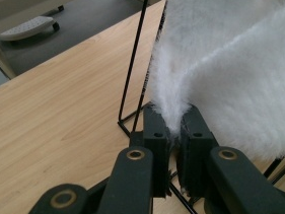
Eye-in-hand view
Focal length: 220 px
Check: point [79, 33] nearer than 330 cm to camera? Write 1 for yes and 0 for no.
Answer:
1
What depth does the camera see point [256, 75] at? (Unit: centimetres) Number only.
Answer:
9.3
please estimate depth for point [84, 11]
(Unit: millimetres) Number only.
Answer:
1826
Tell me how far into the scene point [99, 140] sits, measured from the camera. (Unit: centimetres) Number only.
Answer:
26.2
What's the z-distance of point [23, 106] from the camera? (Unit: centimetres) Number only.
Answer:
32.4
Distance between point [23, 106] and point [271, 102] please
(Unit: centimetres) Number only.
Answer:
32.6
